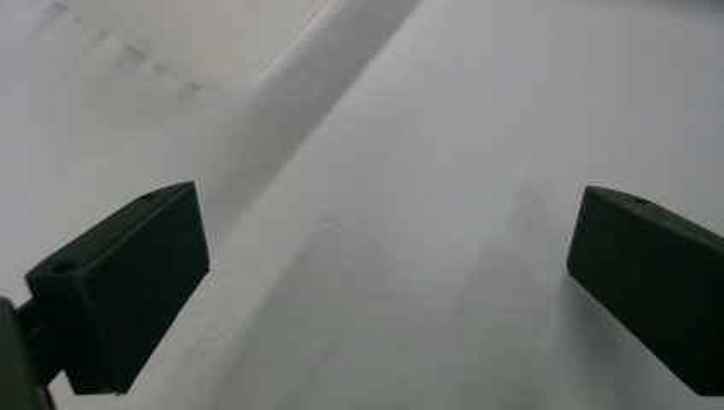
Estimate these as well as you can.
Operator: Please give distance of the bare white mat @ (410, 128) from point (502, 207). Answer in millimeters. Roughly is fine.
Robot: 43mm
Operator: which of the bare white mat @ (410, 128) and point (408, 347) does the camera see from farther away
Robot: The bare white mat @ (410, 128)
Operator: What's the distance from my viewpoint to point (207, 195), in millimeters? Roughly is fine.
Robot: 140mm
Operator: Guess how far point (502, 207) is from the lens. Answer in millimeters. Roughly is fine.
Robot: 118mm
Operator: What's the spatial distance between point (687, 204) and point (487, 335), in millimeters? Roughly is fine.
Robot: 71mm
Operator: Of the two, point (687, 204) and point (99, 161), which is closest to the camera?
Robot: Point (687, 204)
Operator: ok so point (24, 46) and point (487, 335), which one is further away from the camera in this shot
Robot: Point (24, 46)
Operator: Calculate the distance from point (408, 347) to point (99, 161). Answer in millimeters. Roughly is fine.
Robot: 149mm
